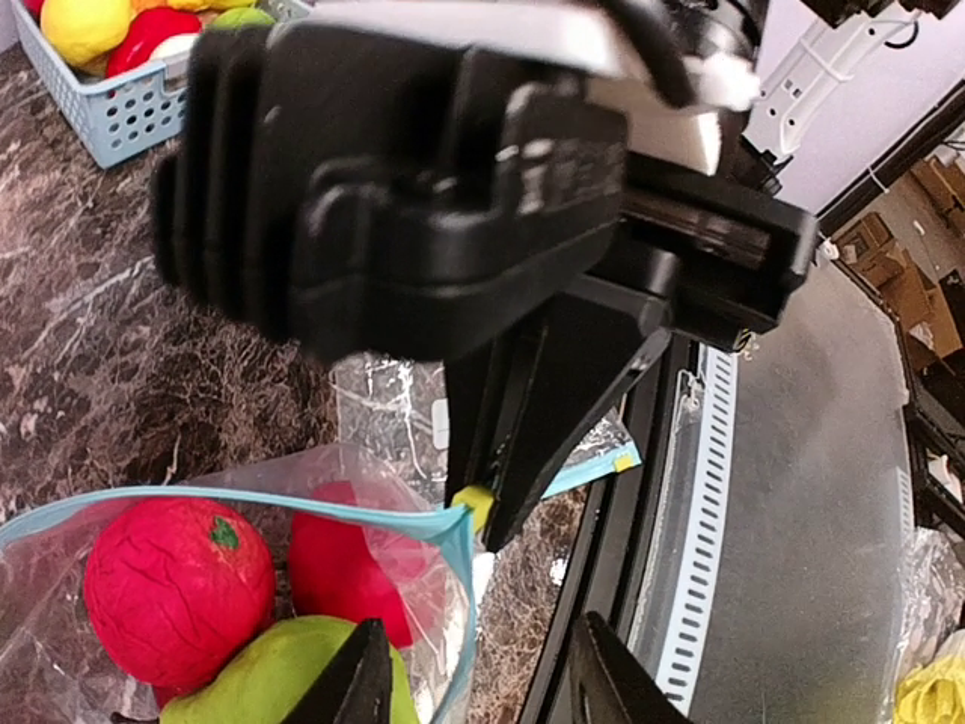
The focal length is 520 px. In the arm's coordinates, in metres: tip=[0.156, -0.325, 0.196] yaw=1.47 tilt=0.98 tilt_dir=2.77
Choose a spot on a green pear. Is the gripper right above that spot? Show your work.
Green pear: pixel (266, 679)
Spot straight below the gripper: (352, 630)
Offset right in the image ≈ -0.043 m
Offset up in the image ≈ -0.015 m
Image right, in the arm's axes = (cos(yaw), sin(yaw)) = (cos(1.47), sin(1.47)) = (0.101, 0.995)
Image up, in the arm's axes = (-sin(yaw), cos(yaw)) = (-0.995, 0.101)
Move = offset right × image right + offset up × image up = -0.043 × (0.101, 0.995) + (-0.015) × (-0.995, 0.101) = (0.011, -0.044) m
Goal = tip + move = (0.156, -0.325) + (0.011, -0.044) = (0.167, -0.369) m
Distance to move = √(0.011² + (-0.044)²) = 0.045 m
Lined up (within 0.02 m)? 0.045 ≥ 0.02, so no
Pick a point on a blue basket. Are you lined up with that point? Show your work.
Blue basket: pixel (122, 113)
Spot straight below the gripper: (352, 630)
Offset right in the image ≈ -0.212 m
Offset up in the image ≈ 0.295 m
Image right, in the arm's axes = (cos(yaw), sin(yaw)) = (cos(1.47), sin(1.47)) = (0.101, 0.995)
Image up, in the arm's axes = (-sin(yaw), cos(yaw)) = (-0.995, 0.101)
Move = offset right × image right + offset up × image up = -0.212 × (0.101, 0.995) + 0.295 × (-0.995, 0.101) = (-0.315, -0.181) m
Goal = tip + move = (0.156, -0.325) + (-0.315, -0.181) = (-0.159, -0.506) m
Distance to move = √((-0.315)² + (-0.181)²) = 0.363 m
Lined up (within 0.02 m)? 0.363 ≥ 0.02, so no
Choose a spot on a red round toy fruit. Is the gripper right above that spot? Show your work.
Red round toy fruit: pixel (178, 581)
Spot straight below the gripper: (352, 630)
Offset right in the image ≈ -0.071 m
Offset up in the image ≈ 0.010 m
Image right, in the arm's axes = (cos(yaw), sin(yaw)) = (cos(1.47), sin(1.47)) = (0.101, 0.995)
Image up, in the arm's axes = (-sin(yaw), cos(yaw)) = (-0.995, 0.101)
Move = offset right × image right + offset up × image up = -0.071 × (0.101, 0.995) + 0.010 × (-0.995, 0.101) = (-0.017, -0.070) m
Goal = tip + move = (0.156, -0.325) + (-0.017, -0.070) = (0.139, -0.395) m
Distance to move = √((-0.017)² + (-0.070)²) = 0.072 m
Lined up (within 0.02 m)? 0.072 ≥ 0.02, so no
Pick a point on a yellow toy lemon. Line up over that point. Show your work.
Yellow toy lemon: pixel (82, 29)
Spot straight below the gripper: (352, 630)
Offset right in the image ≈ -0.267 m
Offset up in the image ≈ 0.339 m
Image right, in the arm's axes = (cos(yaw), sin(yaw)) = (cos(1.47), sin(1.47)) = (0.101, 0.995)
Image up, in the arm's axes = (-sin(yaw), cos(yaw)) = (-0.995, 0.101)
Move = offset right × image right + offset up × image up = -0.267 × (0.101, 0.995) + 0.339 × (-0.995, 0.101) = (-0.364, -0.231) m
Goal = tip + move = (0.156, -0.325) + (-0.364, -0.231) = (-0.208, -0.556) m
Distance to move = √((-0.364)² + (-0.231)²) = 0.431 m
Already lined up (within 0.02 m)? 0.431 ≥ 0.02, so no
